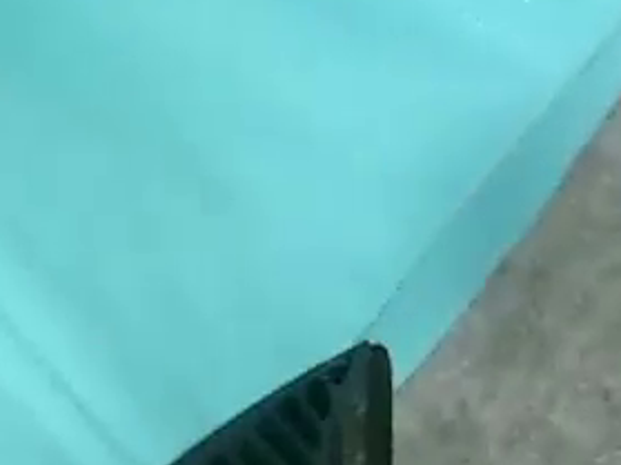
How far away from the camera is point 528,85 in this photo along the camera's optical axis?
0.499 feet

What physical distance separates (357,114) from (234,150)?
19 millimetres

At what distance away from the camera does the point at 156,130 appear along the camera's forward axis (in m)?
0.15

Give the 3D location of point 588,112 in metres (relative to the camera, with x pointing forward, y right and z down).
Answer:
(0.154, 0.044, -0.019)

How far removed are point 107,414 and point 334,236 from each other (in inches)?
1.75

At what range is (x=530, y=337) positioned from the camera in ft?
0.54

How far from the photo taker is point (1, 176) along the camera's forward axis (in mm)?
152

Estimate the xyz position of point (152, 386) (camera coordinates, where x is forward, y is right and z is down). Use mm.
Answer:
(162, -24, 24)

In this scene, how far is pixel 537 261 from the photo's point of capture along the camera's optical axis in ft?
0.53

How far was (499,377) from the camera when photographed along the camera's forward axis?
0.543 ft

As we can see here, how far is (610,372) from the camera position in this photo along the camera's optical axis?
167 mm

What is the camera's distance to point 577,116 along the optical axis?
15.4 cm

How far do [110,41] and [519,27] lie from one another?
0.06 m

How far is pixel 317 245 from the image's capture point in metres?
0.16

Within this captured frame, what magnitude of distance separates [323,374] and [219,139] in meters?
0.04

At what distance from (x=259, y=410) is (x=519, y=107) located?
66 mm

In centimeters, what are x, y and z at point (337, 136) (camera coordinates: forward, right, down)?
(15.3, 0.4, -1.5)

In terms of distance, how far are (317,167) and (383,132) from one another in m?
0.01
